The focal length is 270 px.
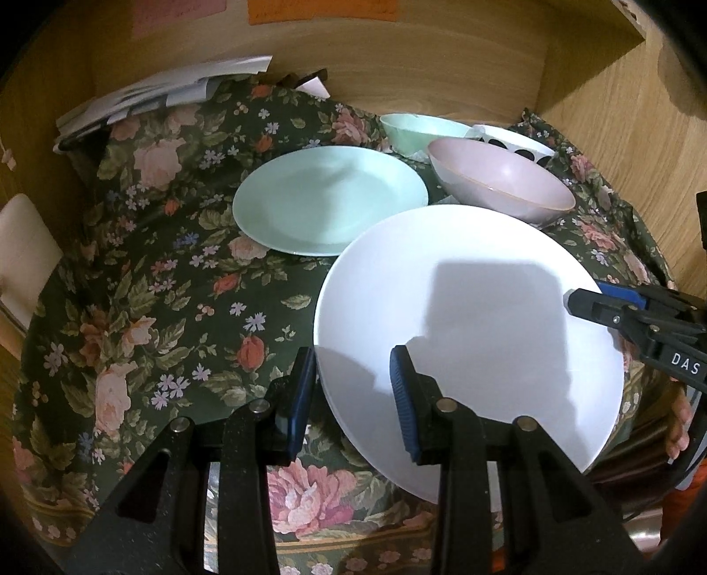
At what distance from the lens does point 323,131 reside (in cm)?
28.3

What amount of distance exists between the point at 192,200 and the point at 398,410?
28.8 cm

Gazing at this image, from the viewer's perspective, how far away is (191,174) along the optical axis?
9.21 inches

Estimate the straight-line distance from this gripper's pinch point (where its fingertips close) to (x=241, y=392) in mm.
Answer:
66

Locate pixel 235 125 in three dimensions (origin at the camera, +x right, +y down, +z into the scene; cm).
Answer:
(-12.1, -16.2, 22.3)

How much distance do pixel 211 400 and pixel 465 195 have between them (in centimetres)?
23.2

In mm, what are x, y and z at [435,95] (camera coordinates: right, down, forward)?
(134, -312, 354)

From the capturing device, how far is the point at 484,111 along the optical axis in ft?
1.262

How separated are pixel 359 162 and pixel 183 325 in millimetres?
251

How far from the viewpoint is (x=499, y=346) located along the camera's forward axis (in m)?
0.146

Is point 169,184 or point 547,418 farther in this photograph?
point 169,184

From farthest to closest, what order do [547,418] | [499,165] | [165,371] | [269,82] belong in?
[269,82] > [499,165] > [165,371] > [547,418]

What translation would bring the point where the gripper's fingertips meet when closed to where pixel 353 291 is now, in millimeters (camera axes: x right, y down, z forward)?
(0, -31, 22)

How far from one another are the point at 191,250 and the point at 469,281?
22.8cm

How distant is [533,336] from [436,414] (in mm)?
119

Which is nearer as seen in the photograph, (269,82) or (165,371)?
(165,371)

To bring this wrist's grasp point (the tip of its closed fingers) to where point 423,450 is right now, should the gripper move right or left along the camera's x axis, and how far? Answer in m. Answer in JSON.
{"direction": "right", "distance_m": 0.019}

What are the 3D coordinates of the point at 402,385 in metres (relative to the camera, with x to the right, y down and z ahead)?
(0.017, 0.036, 0.091)

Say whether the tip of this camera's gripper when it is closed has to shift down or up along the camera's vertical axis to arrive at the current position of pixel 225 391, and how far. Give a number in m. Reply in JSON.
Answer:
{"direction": "down", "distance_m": 0.025}

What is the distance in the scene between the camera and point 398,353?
0.111m

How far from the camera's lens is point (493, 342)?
0.149 metres

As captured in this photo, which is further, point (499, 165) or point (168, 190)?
point (499, 165)

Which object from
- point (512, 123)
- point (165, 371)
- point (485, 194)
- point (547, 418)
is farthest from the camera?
point (512, 123)

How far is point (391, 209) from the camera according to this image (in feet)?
0.790

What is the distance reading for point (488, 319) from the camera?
0.159m

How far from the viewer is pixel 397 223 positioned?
177 mm

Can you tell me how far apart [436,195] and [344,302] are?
186 millimetres
